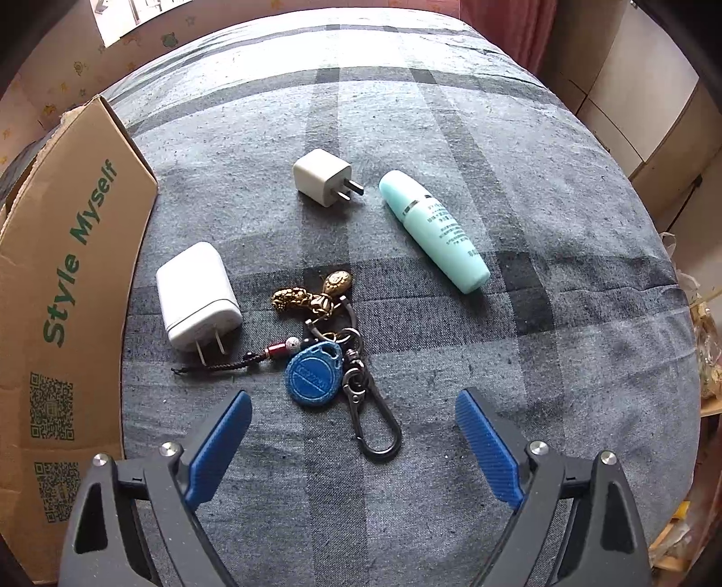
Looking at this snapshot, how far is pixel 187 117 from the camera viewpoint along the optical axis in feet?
0.75

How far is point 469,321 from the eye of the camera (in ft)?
0.45

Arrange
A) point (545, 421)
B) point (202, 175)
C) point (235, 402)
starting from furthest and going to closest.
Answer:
point (202, 175) → point (545, 421) → point (235, 402)

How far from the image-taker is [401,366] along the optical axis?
132mm

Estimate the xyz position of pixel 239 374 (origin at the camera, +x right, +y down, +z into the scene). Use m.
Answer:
(-0.060, 0.032, 0.133)

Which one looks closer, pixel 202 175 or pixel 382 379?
pixel 382 379

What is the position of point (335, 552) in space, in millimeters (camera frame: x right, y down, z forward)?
(-10, 118, 99)

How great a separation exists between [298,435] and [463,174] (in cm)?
20.1

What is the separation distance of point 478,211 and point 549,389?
0.393 ft

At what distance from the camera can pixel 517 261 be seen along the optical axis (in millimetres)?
149

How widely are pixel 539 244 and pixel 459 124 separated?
0.14 metres

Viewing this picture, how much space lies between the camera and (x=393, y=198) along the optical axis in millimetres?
156

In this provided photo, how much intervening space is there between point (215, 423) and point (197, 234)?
140 mm

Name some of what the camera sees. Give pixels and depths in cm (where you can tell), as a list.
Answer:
- keyring (334, 361)
- grey plaid bedspread (542, 316): 13.6 cm

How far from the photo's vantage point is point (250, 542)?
100 millimetres

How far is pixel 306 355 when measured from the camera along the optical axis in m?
0.13

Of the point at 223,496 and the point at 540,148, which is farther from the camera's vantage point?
the point at 540,148

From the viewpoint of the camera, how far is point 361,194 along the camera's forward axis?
0.17m
